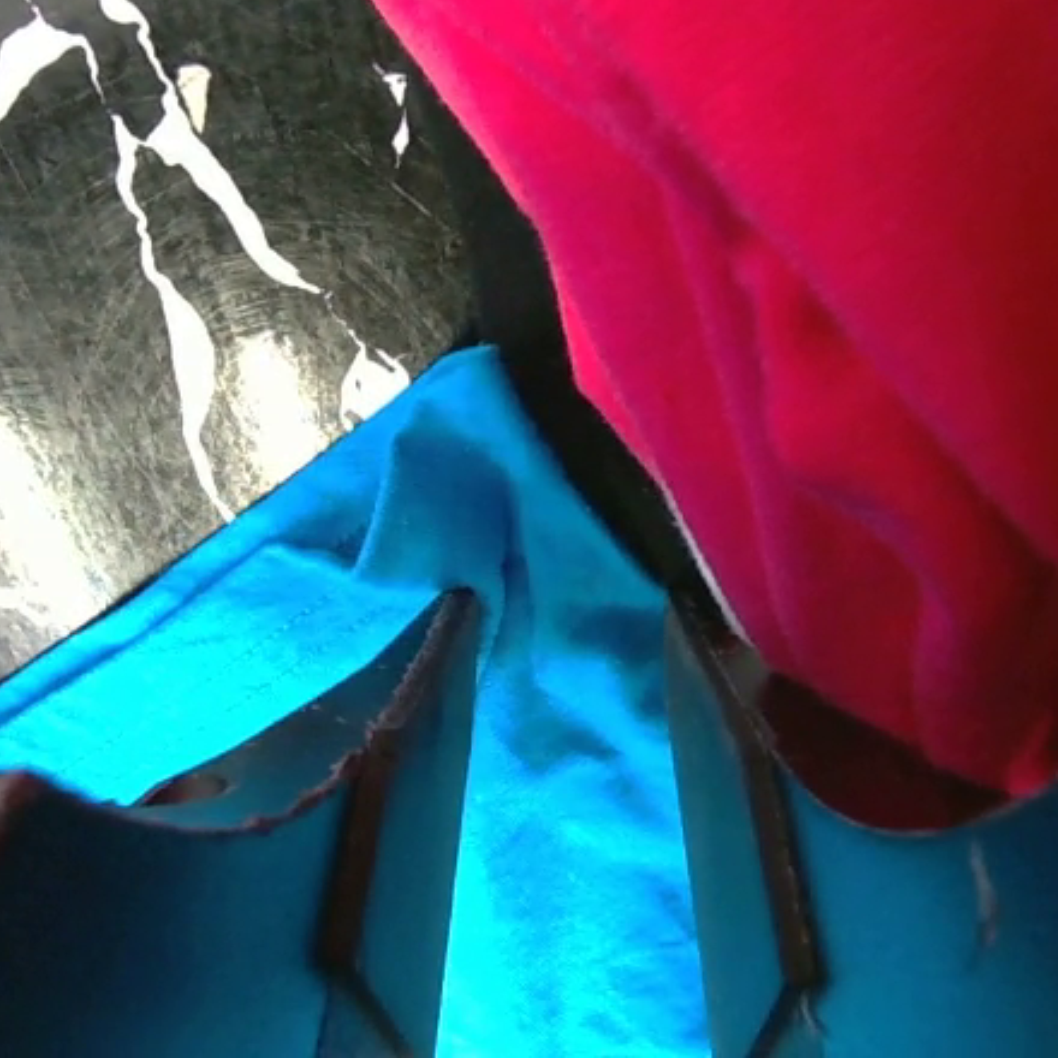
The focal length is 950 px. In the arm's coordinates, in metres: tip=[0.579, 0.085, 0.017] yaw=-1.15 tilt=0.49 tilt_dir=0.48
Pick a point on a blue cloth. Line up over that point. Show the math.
Blue cloth: pixel (441, 494)
Spot straight below the gripper: (565, 613)
Gap right in the image ≈ -0.018 m
Gap up in the image ≈ 0.022 m
Image right, in the arm's axes = (cos(yaw), sin(yaw)) = (cos(-1.15), sin(-1.15)) = (0.408, -0.913)
Image up, in the arm's axes = (-sin(yaw), cos(yaw)) = (0.913, 0.408)
Move = gap right × image right + gap up × image up = -0.018 × (0.408, -0.913) + 0.022 × (0.913, 0.408) = (0.013, 0.025) m
New position = tip + move = (0.579, 0.085) + (0.013, 0.025) = (0.592, 0.110) m
Distance to move = √(0.013² + 0.025²) = 0.028 m
Lined up before the move (within 0.02 m)? 0.028 ≥ 0.02, so no
